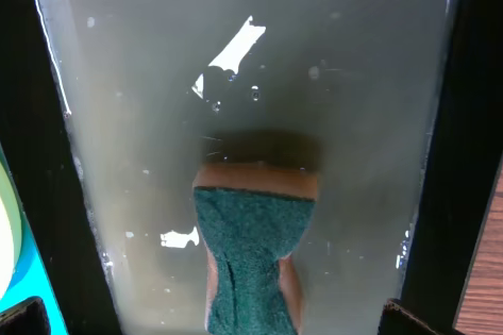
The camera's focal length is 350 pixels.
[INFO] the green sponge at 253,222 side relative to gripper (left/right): Right
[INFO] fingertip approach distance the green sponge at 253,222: 2 inches
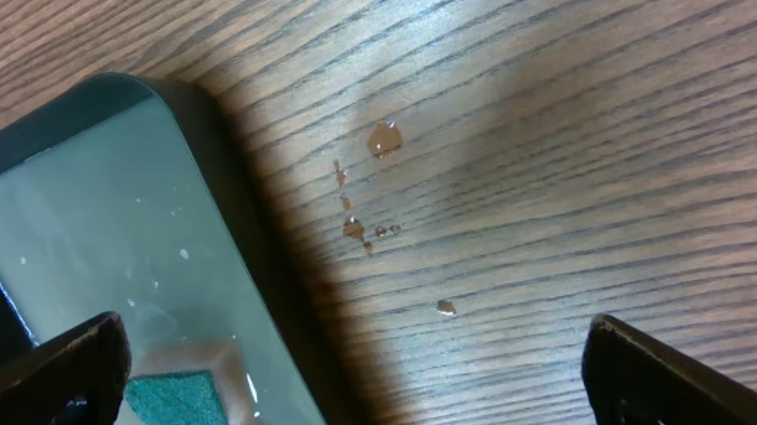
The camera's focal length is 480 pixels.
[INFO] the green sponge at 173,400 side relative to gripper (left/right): Left
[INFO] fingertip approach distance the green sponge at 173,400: 3 inches
